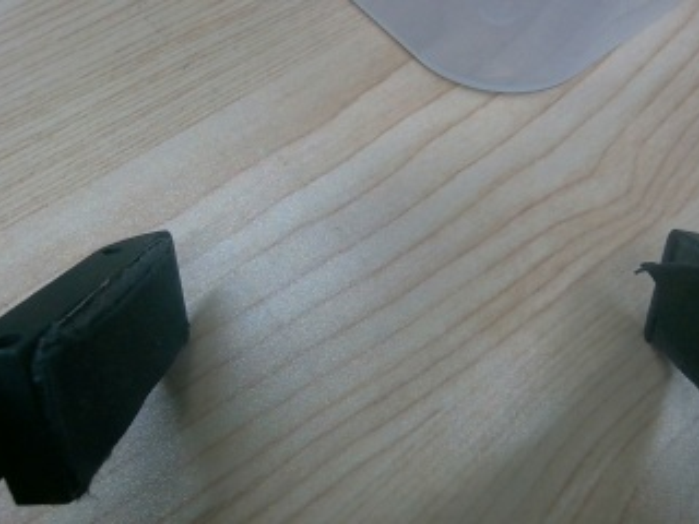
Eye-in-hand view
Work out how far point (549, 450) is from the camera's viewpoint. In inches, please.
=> It's 3.4 inches away.
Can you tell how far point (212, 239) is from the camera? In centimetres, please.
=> I'd estimate 10.7 centimetres.
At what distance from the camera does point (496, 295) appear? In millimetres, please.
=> Close to 99 millimetres.
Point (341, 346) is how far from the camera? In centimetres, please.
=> About 9.7 centimetres from the camera.
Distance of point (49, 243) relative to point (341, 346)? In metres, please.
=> 0.069 metres or so.
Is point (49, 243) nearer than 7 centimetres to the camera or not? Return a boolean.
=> false
